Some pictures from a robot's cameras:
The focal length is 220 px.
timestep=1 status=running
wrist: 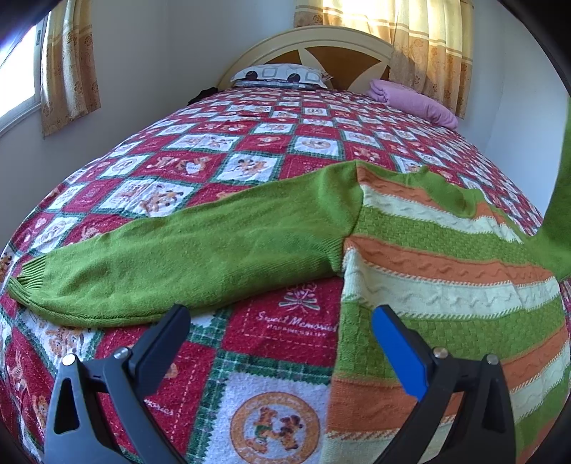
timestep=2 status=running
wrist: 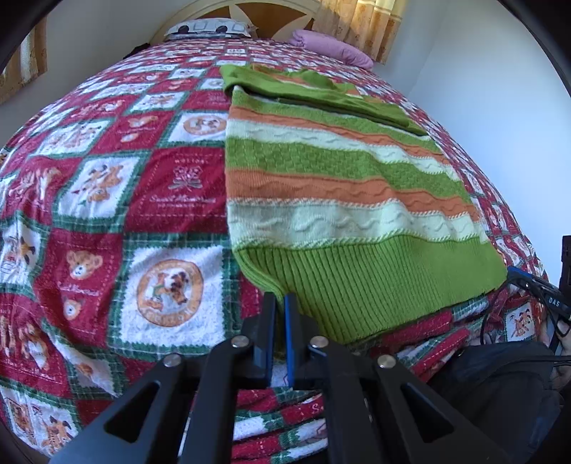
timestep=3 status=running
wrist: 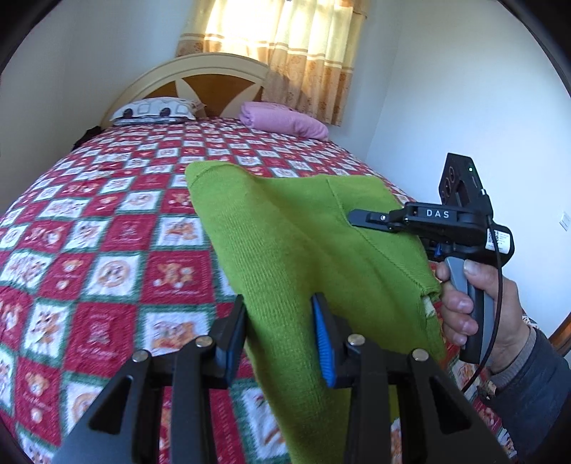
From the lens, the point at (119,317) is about 0.191 metres away.
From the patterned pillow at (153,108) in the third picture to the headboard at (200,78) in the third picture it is 0.484 metres.
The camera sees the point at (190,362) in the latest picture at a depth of 0.061 metres.
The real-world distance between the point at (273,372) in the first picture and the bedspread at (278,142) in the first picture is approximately 0.352 metres.
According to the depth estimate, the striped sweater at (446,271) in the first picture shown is 0.167 metres from the camera.
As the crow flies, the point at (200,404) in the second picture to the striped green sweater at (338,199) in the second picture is 0.176 metres.
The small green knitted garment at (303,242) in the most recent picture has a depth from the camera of 0.145 metres.
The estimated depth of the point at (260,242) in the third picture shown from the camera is 0.131 metres.
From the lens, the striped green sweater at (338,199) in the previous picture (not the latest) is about 0.182 metres away.
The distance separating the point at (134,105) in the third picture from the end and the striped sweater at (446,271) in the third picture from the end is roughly 1.784 metres.
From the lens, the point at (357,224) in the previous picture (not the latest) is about 0.176 metres away.
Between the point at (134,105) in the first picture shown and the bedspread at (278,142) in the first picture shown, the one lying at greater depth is the point at (134,105) in the first picture shown.
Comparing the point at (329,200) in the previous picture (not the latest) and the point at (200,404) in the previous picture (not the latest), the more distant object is the point at (329,200) in the previous picture (not the latest).
